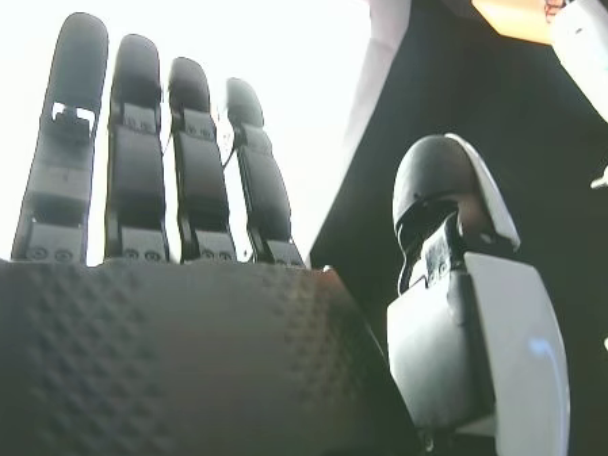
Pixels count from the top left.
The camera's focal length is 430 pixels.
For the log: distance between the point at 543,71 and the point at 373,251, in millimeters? Approximately 541 millimeters.
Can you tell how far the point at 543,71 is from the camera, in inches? Approximately 36.4 inches.
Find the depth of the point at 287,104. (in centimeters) Approximately 70.9 centimeters.
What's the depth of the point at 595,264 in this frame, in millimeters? Approximately 896 millimeters.
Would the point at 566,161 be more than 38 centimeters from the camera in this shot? Yes.
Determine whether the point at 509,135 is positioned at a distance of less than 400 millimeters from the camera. No.
